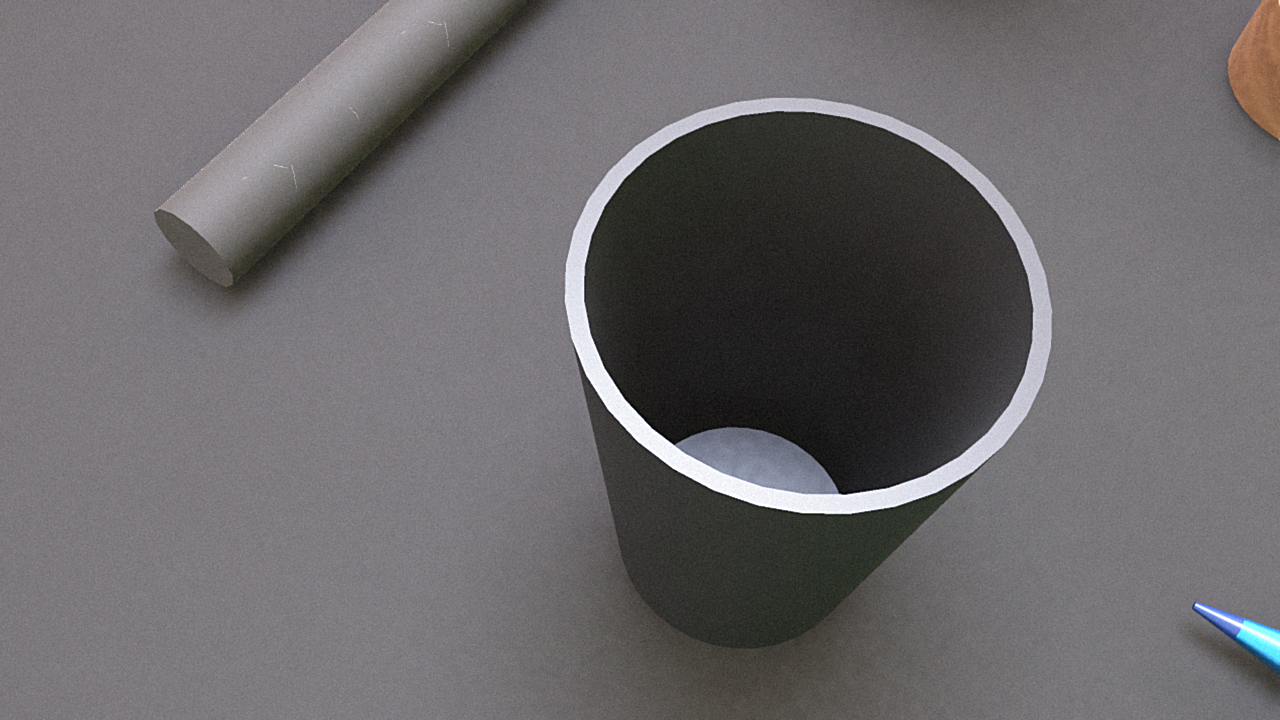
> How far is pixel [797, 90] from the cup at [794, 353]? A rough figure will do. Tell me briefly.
Straight-line distance, pixel [797, 90] to the cup at [794, 353]: 11 cm.
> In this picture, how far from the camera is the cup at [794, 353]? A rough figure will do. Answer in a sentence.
In this image, the depth of the cup at [794, 353] is roughly 29 cm.
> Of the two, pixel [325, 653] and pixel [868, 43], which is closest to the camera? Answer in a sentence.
Between pixel [325, 653] and pixel [868, 43], the one closer to the camera is pixel [325, 653].
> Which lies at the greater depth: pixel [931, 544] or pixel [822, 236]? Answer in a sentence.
Checking pixel [931, 544] against pixel [822, 236], the farther from the camera turns out to be pixel [931, 544].
